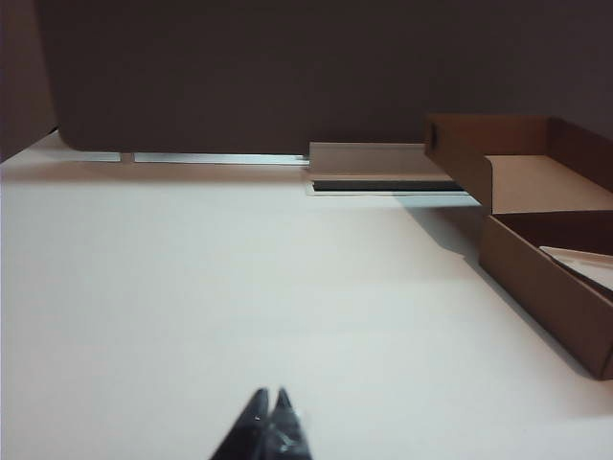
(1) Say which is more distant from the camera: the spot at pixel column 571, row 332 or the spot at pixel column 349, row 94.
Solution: The spot at pixel column 349, row 94 sits farther back.
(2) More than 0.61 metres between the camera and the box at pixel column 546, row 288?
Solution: no
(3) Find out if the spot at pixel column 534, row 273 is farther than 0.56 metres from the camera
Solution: no
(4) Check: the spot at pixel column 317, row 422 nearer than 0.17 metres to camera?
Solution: no
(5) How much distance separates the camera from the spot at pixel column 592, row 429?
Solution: Around 0.300 metres.
